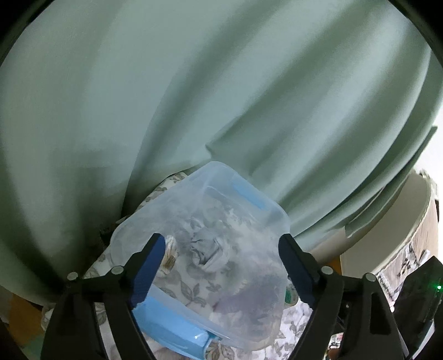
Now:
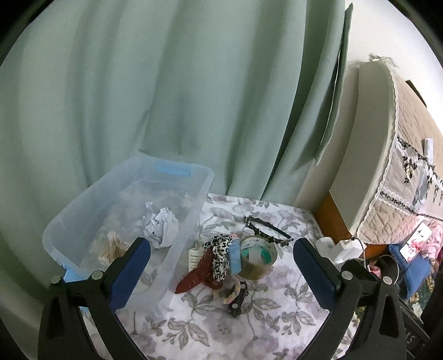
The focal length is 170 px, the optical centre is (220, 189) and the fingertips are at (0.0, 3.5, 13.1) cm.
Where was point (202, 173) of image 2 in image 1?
[276, 214]
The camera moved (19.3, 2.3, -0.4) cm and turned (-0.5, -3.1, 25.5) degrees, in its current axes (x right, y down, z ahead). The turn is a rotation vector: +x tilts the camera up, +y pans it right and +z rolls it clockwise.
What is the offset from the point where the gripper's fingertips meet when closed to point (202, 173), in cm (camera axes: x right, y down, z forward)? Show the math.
Match in image 1: (276, 214)
Lens distortion: small
Without the rotation = (276, 214) rotated by (0.5, 3.1, -25.5) degrees = (291, 184)
Disparity in x = 291 − 202 = 89 px
Pixels from centre = 291 − 220 = 71 px
Depth = (focal length × move right − pixels from centre × move ahead) ÷ disparity = (170 × 19.3 − 71 × (-0.4)) ÷ 89 = (3281 − (-28.4)) ÷ 89 = 3309.4 ÷ 89 = 37.2 cm
Right of the camera ≈ -4.1 cm
Down from the camera ≈ -3.5 cm
Offset = (right, down, depth) − fingertips = (-4.1, -3.5, 37.2) − (0.0, 3.5, 13.1) = (-4.1, -7.0, 24.1) cm
Would the fingertips close on that exact spot? no
